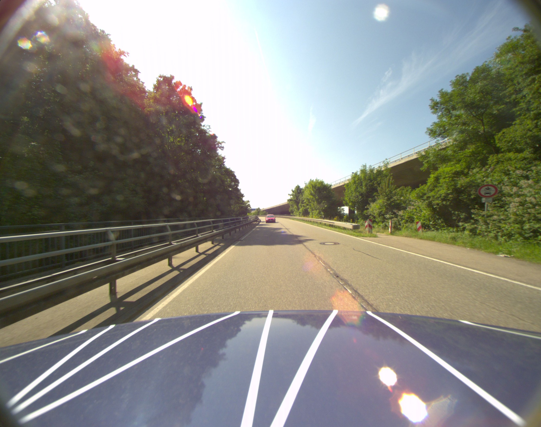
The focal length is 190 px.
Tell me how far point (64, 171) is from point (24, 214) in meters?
4.18

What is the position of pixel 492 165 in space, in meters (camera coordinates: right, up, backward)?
(11.33, 2.55, -9.75)

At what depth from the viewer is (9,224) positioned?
27.3ft

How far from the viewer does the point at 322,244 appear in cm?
1041

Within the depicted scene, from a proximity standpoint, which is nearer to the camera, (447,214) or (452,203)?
(452,203)

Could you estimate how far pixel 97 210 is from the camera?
39.8 ft

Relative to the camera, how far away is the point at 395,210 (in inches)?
643

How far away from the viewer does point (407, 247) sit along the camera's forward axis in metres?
9.35

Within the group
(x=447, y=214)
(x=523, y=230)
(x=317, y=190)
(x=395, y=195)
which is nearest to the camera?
(x=523, y=230)

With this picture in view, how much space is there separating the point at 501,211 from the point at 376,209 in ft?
33.0

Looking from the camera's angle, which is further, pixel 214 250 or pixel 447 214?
pixel 447 214

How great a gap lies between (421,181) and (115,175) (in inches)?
1755

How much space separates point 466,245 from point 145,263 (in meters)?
12.1

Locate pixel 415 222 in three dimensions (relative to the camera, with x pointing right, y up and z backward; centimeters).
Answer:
(1063, -50, -1404)

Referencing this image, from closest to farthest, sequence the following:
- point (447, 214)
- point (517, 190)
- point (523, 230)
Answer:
point (523, 230) < point (517, 190) < point (447, 214)

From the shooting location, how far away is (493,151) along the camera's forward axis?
1177 cm

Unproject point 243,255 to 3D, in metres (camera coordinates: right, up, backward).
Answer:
(-1.15, -1.64, -7.77)

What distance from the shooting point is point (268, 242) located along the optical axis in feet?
36.3

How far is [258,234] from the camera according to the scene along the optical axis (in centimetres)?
1566

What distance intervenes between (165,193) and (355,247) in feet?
58.9

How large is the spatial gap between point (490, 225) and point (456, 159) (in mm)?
6981

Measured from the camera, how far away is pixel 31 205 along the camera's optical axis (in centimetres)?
918

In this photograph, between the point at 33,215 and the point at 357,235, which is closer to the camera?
the point at 33,215
